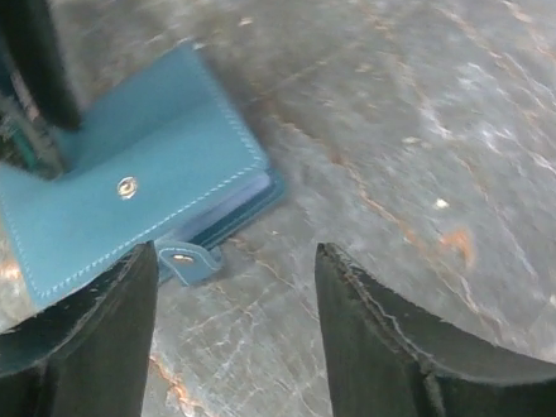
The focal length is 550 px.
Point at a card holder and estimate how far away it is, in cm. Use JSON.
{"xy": [171, 183], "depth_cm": 21.1}
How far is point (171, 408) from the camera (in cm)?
25.6
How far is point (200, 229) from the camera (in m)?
0.23
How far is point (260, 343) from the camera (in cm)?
25.6
